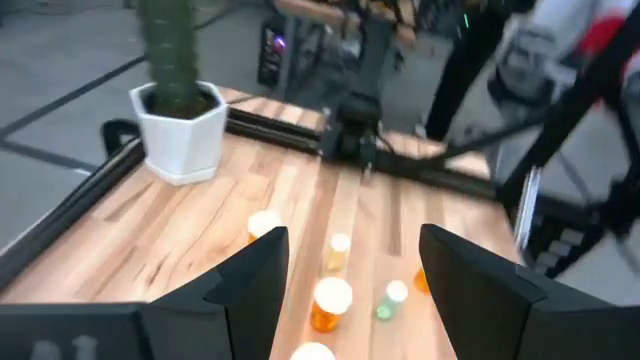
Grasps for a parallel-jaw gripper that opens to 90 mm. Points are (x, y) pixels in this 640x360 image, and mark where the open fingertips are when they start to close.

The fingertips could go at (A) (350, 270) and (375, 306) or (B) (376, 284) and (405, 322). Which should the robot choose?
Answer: B

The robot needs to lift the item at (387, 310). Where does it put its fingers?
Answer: [[376, 291], [405, 313]]

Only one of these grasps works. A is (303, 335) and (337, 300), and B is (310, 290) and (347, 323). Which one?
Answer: B

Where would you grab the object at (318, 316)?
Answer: [[305, 294], [352, 317]]

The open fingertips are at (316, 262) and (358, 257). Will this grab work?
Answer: Yes

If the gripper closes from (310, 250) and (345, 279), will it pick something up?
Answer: No

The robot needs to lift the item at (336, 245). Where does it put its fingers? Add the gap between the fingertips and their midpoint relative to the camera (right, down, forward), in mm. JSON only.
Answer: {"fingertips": [[322, 248], [351, 260]], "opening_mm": 48, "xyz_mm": [21, 107, 486]}

